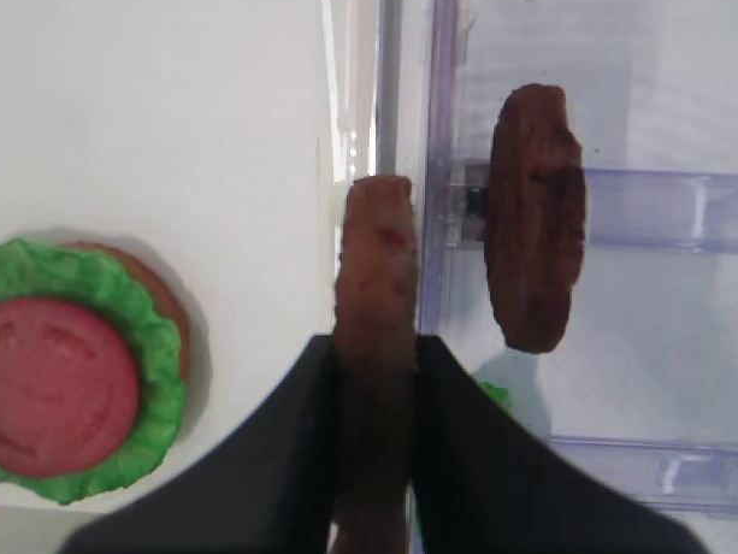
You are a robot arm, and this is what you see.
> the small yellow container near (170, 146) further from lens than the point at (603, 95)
This image doesn't seem to have a small yellow container in it.
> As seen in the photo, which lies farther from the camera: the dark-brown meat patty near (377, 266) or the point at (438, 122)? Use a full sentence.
When the dark-brown meat patty near (377, 266) and the point at (438, 122) are compared by camera distance, the farther is the point at (438, 122).
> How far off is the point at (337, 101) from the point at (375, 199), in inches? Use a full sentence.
The point at (375, 199) and the point at (337, 101) are 5.7 inches apart.
